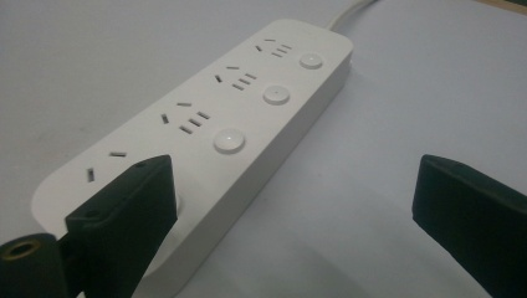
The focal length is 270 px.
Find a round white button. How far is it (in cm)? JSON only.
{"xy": [229, 139], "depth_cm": 12.8}
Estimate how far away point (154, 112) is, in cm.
14.1
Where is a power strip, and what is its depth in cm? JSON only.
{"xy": [229, 123], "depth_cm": 13.8}
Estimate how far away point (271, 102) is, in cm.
14.8
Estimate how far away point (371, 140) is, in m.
0.175
